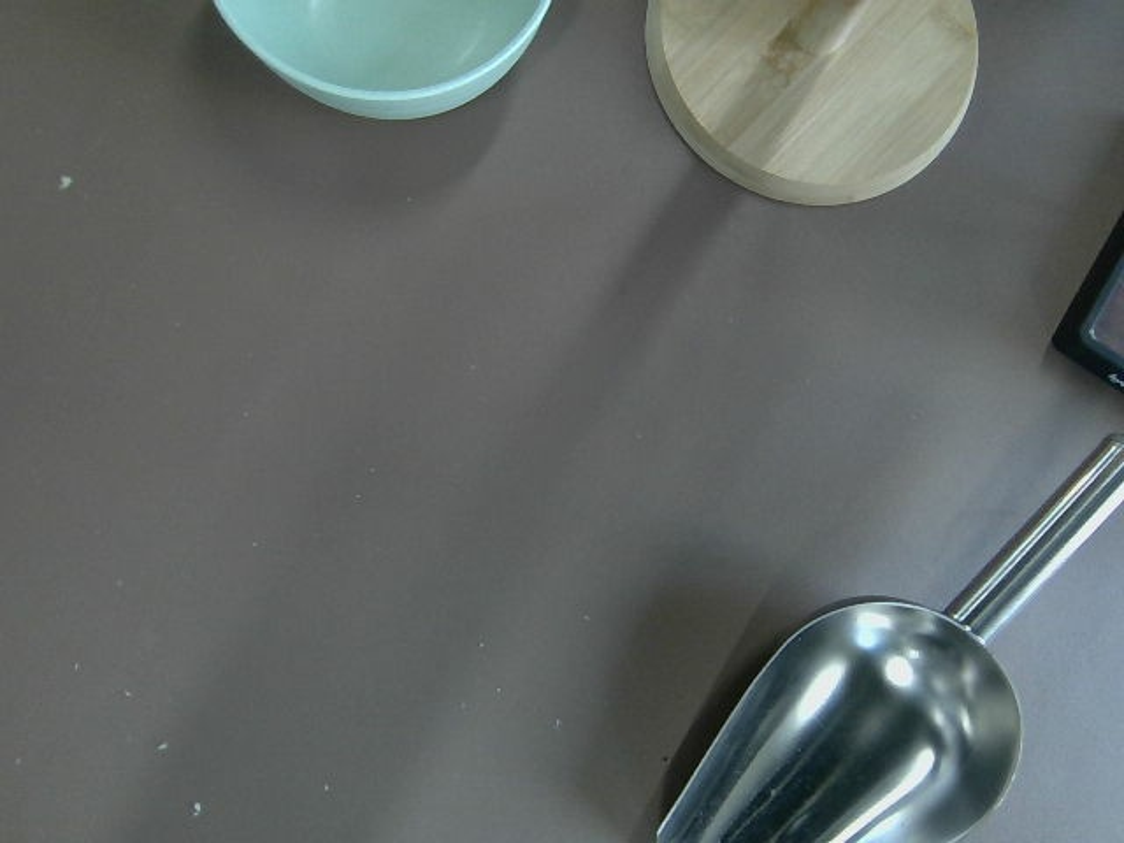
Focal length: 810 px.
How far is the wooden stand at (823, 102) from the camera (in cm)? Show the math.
Actual size ~ 13.6 cm
Opposite edges: (662, 102), (968, 102)
Apparent size = 968 - 662 = 306 px
Depth = focal length * actual size / apparent size = 810 * 13.6 / 306 = 36.0 cm
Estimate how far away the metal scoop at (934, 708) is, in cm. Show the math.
Actual size ~ 8.7 cm
Opposite edges: (867, 601), (994, 805)
Apparent size = sqrt((994 - 867)**2 + (805 - 601)**2) = 240 px
Depth = focal length * actual size / apparent size = 810 * 8.7 / 240 = 29.4 cm
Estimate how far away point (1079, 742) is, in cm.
33.8
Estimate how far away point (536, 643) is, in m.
0.327
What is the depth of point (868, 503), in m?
0.344
